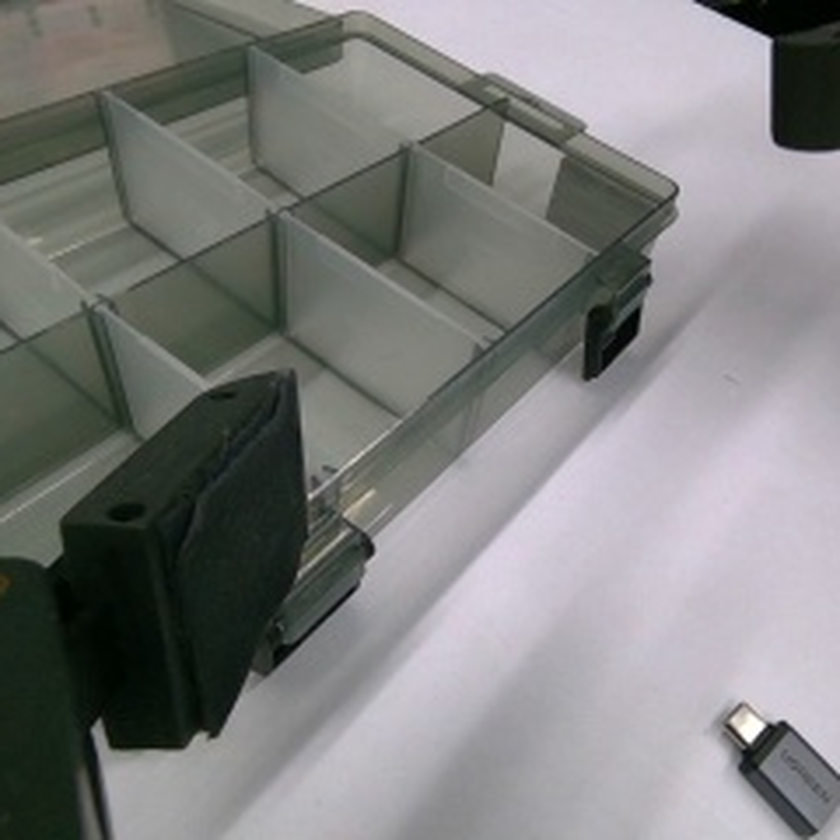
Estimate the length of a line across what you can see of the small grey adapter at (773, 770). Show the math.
True size ≈ 1.5 cm
Edge pixels: (753, 788), (806, 742)
Size in the image = √((806 - 753)² + (788 - 742)²) = 70 px
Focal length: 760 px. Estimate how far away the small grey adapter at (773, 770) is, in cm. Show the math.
Depth = focal length · true size / size in the image = 760 · 1.5 / 70 = 16.3 cm
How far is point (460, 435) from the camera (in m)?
0.185
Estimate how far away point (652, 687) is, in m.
0.171
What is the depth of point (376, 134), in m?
0.218
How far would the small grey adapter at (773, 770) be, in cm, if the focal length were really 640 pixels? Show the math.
Depth = focal length · true size / size in the image = 640 · 1.5 / 70 = 13.7 cm
